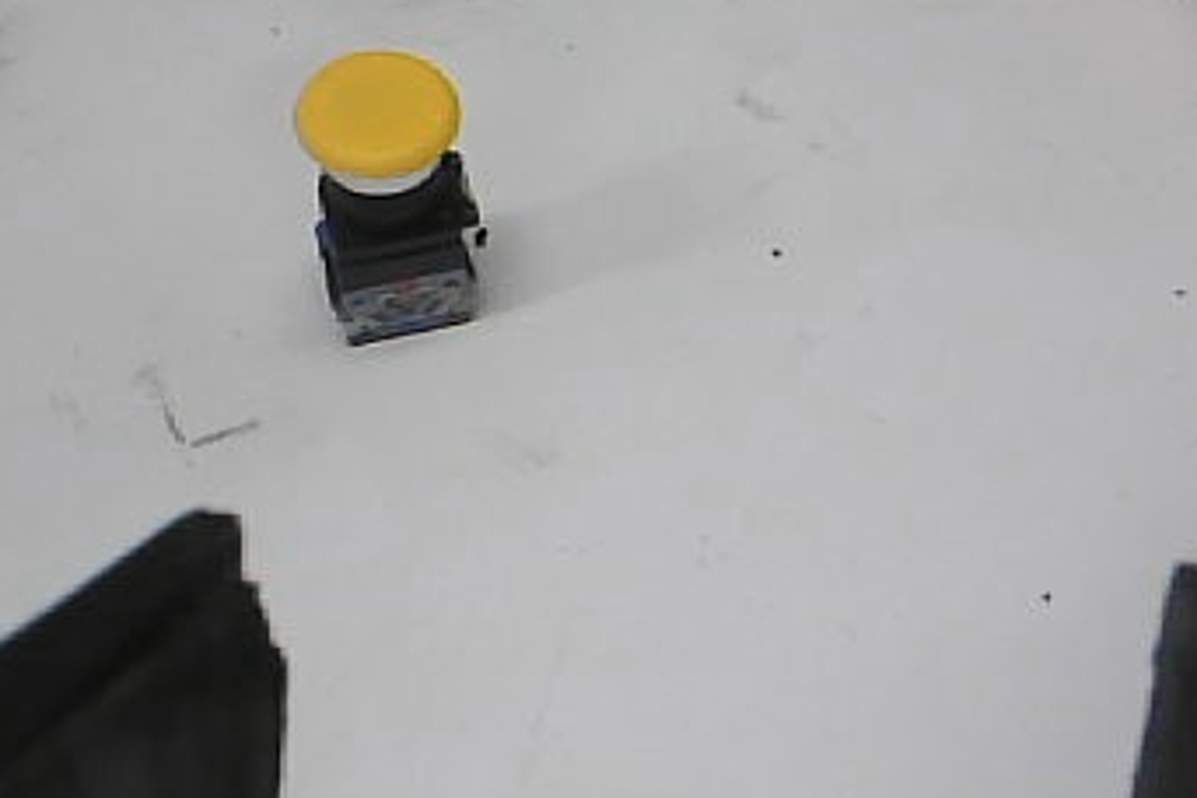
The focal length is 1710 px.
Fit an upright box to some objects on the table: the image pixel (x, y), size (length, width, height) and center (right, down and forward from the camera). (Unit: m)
1. black bottle with yellow cap: [400, 208], [0.037, 0.032, 0.073], [-0.050, -0.047, 0.429] m

